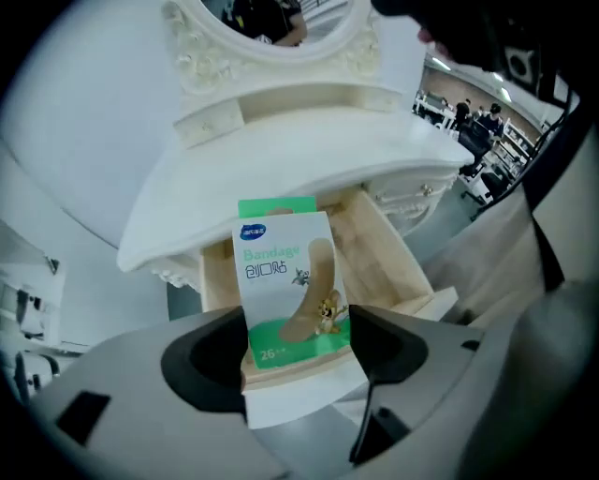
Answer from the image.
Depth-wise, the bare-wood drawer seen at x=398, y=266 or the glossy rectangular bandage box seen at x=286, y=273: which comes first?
The glossy rectangular bandage box
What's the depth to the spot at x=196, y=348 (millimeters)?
38 mm
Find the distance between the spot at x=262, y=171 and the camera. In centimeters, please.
20.4 cm
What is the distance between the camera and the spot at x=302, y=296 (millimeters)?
83 mm
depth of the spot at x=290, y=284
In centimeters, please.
8.3 cm
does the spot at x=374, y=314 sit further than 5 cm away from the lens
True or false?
True
